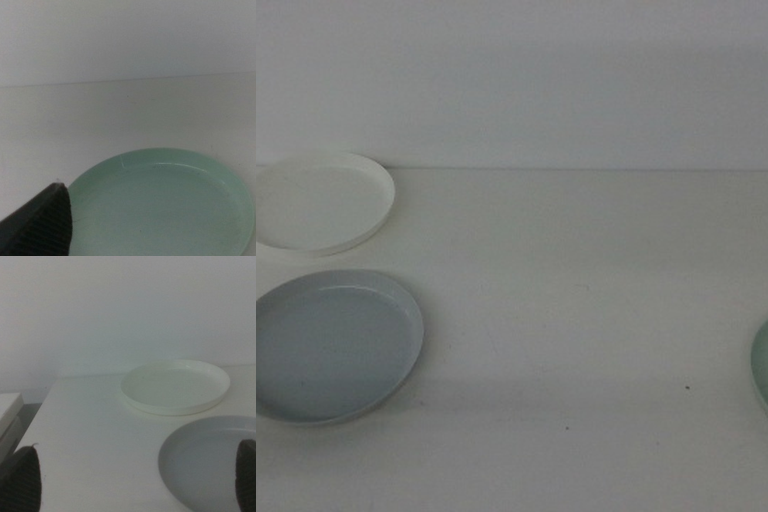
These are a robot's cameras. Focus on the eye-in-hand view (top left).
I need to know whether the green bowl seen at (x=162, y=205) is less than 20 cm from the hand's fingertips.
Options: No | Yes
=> No
